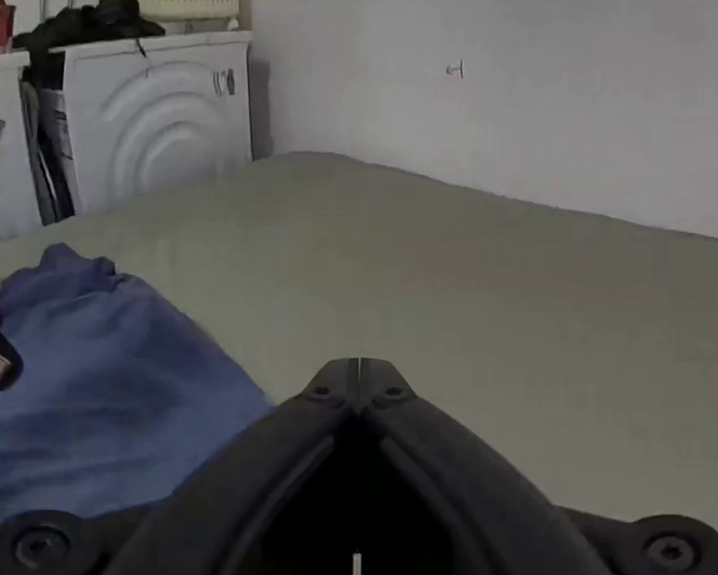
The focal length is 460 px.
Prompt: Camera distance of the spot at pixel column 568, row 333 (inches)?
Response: About 21.2 in

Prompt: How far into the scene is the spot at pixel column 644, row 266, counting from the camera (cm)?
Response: About 68.1 cm

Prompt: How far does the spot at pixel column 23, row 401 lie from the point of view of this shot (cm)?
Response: About 39.9 cm

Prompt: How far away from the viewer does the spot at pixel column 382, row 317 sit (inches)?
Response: About 23.0 in

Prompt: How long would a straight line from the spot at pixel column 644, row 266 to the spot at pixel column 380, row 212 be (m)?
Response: About 0.500 m

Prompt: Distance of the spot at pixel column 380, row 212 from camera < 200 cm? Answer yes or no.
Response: Yes

